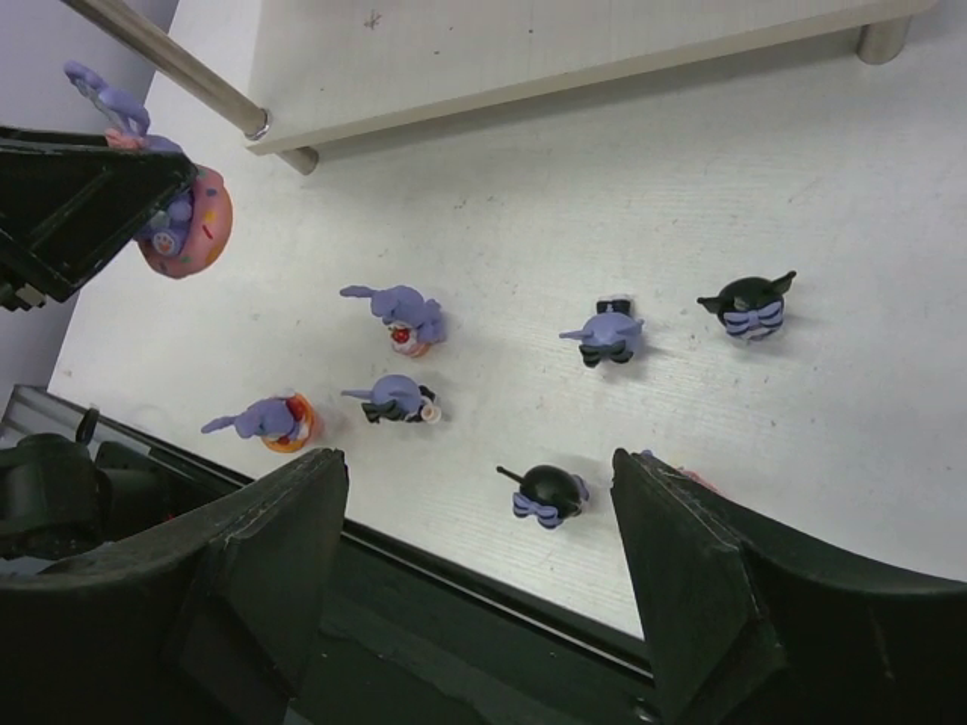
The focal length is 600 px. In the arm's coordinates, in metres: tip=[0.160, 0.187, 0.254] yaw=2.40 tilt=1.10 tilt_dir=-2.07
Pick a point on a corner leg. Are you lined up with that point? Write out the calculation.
Corner leg: at (881, 38)
Spot straight below the gripper: (642, 454)
Error right in the picture ~ 0.152 m
Error up in the picture ~ 0.243 m
Picture right, in the arm's axes = (cos(yaw), sin(yaw)) = (cos(2.40), sin(2.40)) = (-0.737, 0.675)
Picture up, in the arm's axes = (-sin(yaw), cos(yaw)) = (-0.675, -0.737)
Move = error right * picture right + error up * picture up = 0.152 * (-0.737, 0.675) + 0.243 * (-0.675, -0.737) = (-0.276, -0.076) m
Goal = tip + move = (0.160, 0.187) + (-0.276, -0.076) = (-0.116, 0.111) m
Distance to move = sqrt((-0.276)**2 + (-0.076)**2) = 0.286 m
Lined up (within 0.02 m)? 0.286 >= 0.02, so no
